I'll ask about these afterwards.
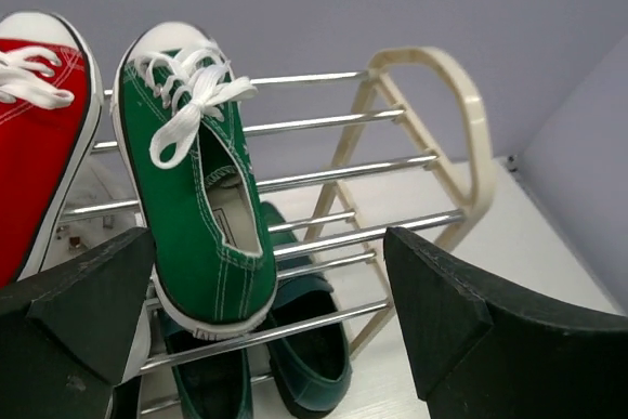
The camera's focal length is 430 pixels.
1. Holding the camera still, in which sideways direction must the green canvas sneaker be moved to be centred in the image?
right
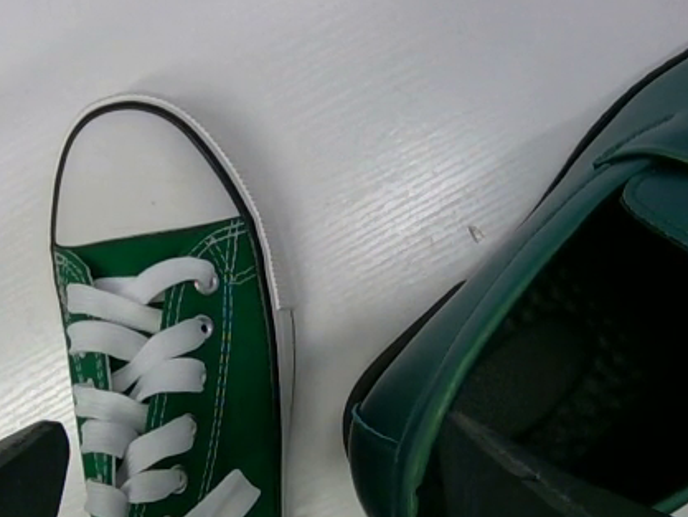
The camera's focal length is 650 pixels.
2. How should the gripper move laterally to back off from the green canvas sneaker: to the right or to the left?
right
